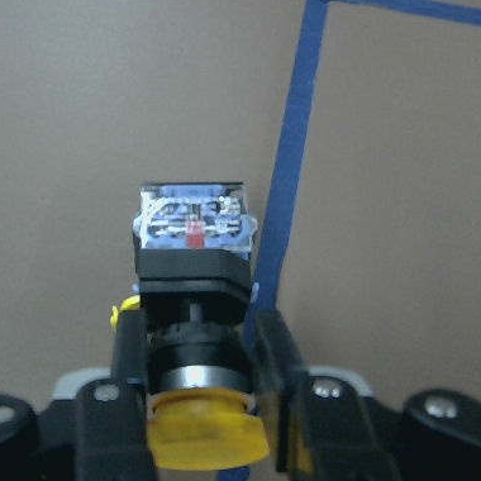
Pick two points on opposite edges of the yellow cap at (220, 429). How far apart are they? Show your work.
Physical size ≈ 2.0 cm
Endpoints: (148, 429), (262, 429)
Size in the image = 262 - 148 = 114 px
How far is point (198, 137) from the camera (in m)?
0.233
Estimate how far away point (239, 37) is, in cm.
25.5
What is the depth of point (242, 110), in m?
0.238
